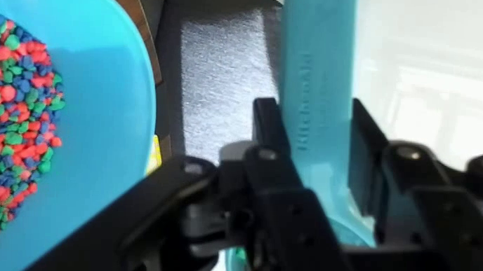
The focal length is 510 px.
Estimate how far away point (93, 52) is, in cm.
26.8
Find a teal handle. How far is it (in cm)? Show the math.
Pixel: (321, 4)
Edges: (281, 61), (353, 65)
Apparent size = √((353 − 281)² + (65 − 61)²) = 72 px
Physical size ≈ 2.1 cm
Distance from the camera = focal length × physical size ÷ apparent size = 510 × 2.1 ÷ 72 = 14.9 cm
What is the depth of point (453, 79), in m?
1.23
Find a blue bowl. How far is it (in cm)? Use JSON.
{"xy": [62, 8], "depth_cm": 23.9}
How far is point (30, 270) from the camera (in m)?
0.09
